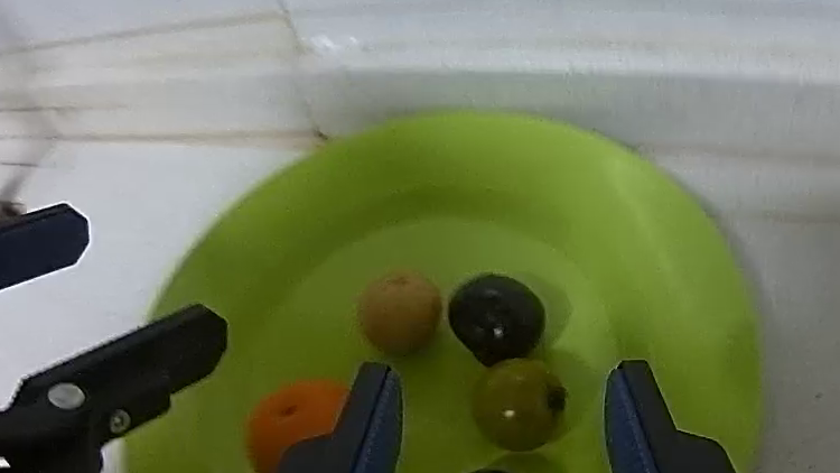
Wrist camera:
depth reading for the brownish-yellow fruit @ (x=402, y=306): 0.224 metres.
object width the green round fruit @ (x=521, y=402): 0.027 metres.
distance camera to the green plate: 0.269 metres.
